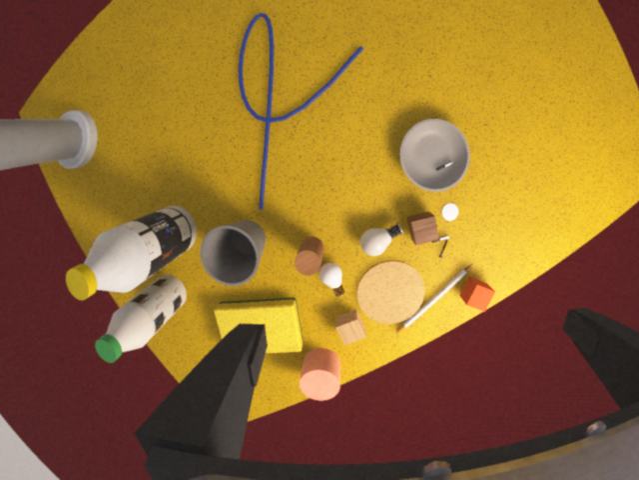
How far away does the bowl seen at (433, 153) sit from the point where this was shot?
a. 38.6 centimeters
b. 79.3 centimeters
a.
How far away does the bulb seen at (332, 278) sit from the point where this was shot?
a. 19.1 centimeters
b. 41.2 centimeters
b.
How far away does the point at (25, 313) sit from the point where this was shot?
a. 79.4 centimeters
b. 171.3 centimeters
b.
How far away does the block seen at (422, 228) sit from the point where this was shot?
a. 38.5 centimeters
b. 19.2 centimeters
a.
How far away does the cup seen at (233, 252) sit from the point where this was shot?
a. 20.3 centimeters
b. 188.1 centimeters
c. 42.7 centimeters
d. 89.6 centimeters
c.
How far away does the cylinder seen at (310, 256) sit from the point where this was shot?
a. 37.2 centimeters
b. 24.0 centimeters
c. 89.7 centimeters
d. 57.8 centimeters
a.
